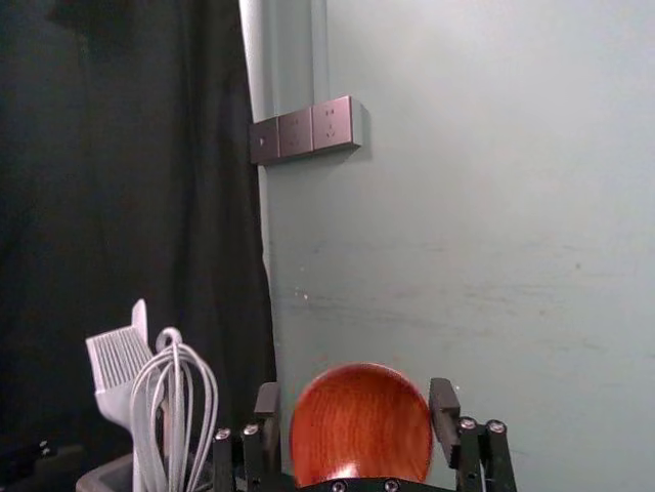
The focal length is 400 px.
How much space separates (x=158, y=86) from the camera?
30.76 inches

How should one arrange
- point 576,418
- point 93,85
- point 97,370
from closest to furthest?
point 97,370, point 576,418, point 93,85

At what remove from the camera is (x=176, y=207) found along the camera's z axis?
81.4 centimetres

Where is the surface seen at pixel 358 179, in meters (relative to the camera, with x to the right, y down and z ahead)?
(0.061, -0.127, 0.770)

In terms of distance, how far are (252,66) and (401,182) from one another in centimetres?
43.6

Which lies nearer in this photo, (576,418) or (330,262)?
(576,418)

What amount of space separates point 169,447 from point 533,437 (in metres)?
0.590

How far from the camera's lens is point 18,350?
66.6cm

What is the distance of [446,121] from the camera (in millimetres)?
667

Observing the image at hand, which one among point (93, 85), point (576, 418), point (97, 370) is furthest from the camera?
point (93, 85)

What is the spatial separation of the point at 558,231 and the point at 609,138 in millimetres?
139

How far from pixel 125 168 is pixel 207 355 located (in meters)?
0.410

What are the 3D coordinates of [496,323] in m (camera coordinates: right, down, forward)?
(0.271, 0.122, 0.639)

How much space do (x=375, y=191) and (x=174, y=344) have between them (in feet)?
1.912

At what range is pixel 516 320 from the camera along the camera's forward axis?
62.3 centimetres

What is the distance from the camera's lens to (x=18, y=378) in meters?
0.667

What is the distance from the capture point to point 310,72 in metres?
0.812

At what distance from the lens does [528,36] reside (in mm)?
590

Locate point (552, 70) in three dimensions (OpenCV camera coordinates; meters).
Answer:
(0.325, -0.255, 0.576)

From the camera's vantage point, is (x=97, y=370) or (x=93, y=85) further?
(x=93, y=85)

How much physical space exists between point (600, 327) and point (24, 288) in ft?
2.941

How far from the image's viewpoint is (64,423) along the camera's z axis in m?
0.705

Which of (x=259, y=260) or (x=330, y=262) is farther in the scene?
(x=259, y=260)
